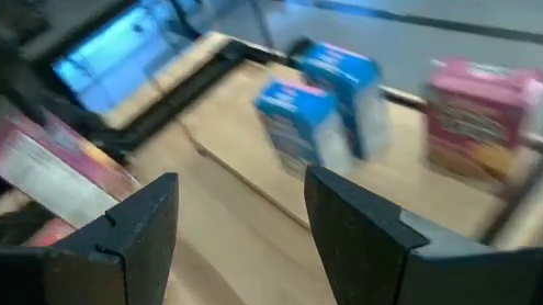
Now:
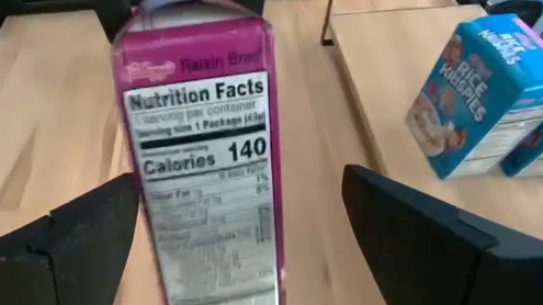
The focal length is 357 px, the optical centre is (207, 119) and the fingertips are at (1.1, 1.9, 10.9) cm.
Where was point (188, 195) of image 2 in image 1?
out of view
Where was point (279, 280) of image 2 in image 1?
out of view
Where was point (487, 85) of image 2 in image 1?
[295, 128]
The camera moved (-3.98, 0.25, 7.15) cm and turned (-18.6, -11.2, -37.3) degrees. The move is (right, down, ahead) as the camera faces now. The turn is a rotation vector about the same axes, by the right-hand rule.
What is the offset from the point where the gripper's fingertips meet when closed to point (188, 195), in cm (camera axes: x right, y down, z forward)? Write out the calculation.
In image 1: out of view, so can't triangulate
Depth ~ 10.1 cm
Right of the camera = (x - centre x) * depth / focal length = (188 - 207) * 10.1 / 357 = -0.5 cm
Down from the camera = (y - centre y) * depth / focal length = (195 - 119) * 10.1 / 357 = 2.2 cm
From the fingertips = (right, down, depth) - fingertips = (-0.5, 2.2, 10.1) - (1.1, 1.9, 10.9) = (-1.6, 0.3, -0.8) cm
Is that point where the fingertips would close? yes
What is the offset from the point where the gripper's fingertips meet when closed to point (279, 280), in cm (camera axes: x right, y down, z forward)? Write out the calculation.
In image 1: out of view, so can't triangulate
Depth ~ 11.6 cm
Right of the camera = (x - centre x) * depth / focal length = (279 - 207) * 11.6 / 357 = 2.3 cm
Down from the camera = (y - centre y) * depth / focal length = (280 - 119) * 11.6 / 357 = 5.2 cm
From the fingertips = (right, down, depth) - fingertips = (2.3, 5.2, 11.6) - (1.1, 1.9, 10.9) = (1.2, 3.3, 0.7) cm
Is that point where the fingertips would close? no
